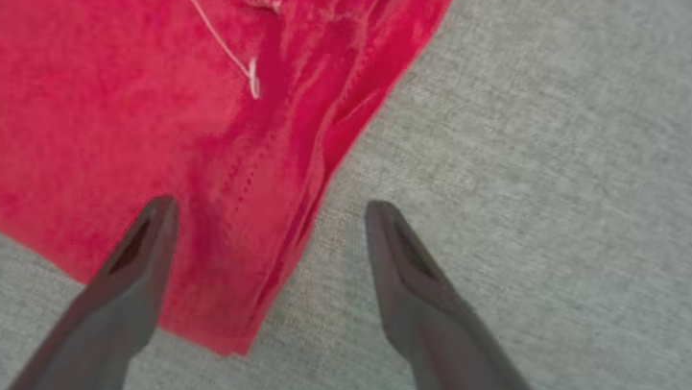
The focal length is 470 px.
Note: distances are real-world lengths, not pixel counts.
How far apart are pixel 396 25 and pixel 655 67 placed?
67 mm

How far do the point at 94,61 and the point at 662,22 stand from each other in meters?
0.143

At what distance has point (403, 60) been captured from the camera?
119 mm

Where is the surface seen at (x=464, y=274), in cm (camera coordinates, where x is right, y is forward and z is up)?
(2.9, 13.1, -2.0)

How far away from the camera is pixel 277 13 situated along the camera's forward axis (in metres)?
0.110

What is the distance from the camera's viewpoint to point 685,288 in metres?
0.140

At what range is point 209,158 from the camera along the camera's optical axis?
113 millimetres

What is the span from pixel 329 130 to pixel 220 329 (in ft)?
0.197

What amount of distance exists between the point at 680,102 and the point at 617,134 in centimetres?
1.8

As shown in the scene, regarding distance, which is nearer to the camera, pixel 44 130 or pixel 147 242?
pixel 147 242

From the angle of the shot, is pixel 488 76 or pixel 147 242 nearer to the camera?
pixel 147 242

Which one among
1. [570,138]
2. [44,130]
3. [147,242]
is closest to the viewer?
[147,242]

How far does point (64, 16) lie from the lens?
10.5 centimetres

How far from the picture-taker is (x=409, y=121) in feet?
0.404

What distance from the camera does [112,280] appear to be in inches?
3.00

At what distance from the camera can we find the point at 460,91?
0.407 feet

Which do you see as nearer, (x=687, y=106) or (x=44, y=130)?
(x=44, y=130)

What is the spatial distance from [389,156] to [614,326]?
74 mm

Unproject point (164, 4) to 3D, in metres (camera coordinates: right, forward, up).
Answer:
(-0.044, 0.107, 0.047)

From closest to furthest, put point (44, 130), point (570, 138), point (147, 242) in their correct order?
1. point (147, 242)
2. point (44, 130)
3. point (570, 138)

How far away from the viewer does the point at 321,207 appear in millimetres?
123

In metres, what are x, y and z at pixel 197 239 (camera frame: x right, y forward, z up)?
(-0.038, 0.117, -0.012)

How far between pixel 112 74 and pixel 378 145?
69 mm
